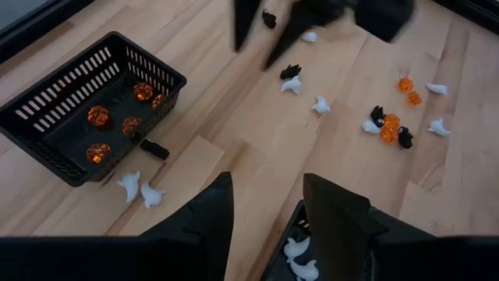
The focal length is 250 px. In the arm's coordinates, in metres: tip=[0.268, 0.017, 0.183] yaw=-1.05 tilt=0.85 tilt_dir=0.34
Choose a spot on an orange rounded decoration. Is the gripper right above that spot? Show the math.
Orange rounded decoration: pixel (99, 149)
Spot straight below the gripper: (226, 239)
Gap right in the picture ≈ -0.150 m
Gap up in the picture ≈ 0.091 m
Picture right, in the arm's axes = (cos(yaw), sin(yaw)) = (cos(-1.05), sin(-1.05)) = (0.498, -0.867)
Picture up, in the arm's axes = (-sin(yaw), cos(yaw)) = (0.867, 0.498)
Move = gap right * picture right + gap up * picture up = -0.150 * (0.498, -0.867) + 0.091 * (0.867, 0.498) = (0.004, 0.175) m
Target = tip + move = (0.268, 0.017) + (0.004, 0.175) = (0.272, 0.192) m
Distance to move = sqrt(0.004^2 + 0.175^2) = 0.175 m
Lined up (within 0.02 m)? 0.175 >= 0.02, so no
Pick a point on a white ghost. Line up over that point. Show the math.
White ghost: pixel (129, 182)
Spot straight below the gripper: (226, 239)
Gap right in the picture ≈ -0.111 m
Gap up in the picture ≈ 0.056 m
Picture right, in the arm's axes = (cos(yaw), sin(yaw)) = (cos(-1.05), sin(-1.05)) = (0.498, -0.867)
Picture up, in the arm's axes = (-sin(yaw), cos(yaw)) = (0.867, 0.498)
Move = gap right * picture right + gap up * picture up = -0.111 * (0.498, -0.867) + 0.056 * (0.867, 0.498) = (-0.007, 0.124) m
Target = tip + move = (0.268, 0.017) + (-0.007, 0.124) = (0.261, 0.141) m
Distance to move = sqrt((-0.007)^2 + 0.124^2) = 0.124 m
Lined up before the move (within 0.02 m)? 0.124 >= 0.02, so no
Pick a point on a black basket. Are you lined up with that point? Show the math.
Black basket: pixel (45, 125)
Spot straight below the gripper: (226, 239)
Gap right in the picture ≈ -0.211 m
Gap up in the picture ≈ 0.113 m
Picture right, in the arm's axes = (cos(yaw), sin(yaw)) = (cos(-1.05), sin(-1.05)) = (0.498, -0.867)
Picture up, in the arm's axes = (-sin(yaw), cos(yaw)) = (0.867, 0.498)
Move = gap right * picture right + gap up * picture up = -0.211 * (0.498, -0.867) + 0.113 * (0.867, 0.498) = (-0.007, 0.239) m
Target = tip + move = (0.268, 0.017) + (-0.007, 0.239) = (0.261, 0.256) m
Distance to move = sqrt((-0.007)^2 + 0.239^2) = 0.239 m
Lined up (within 0.02 m)? 0.239 >= 0.02, so no
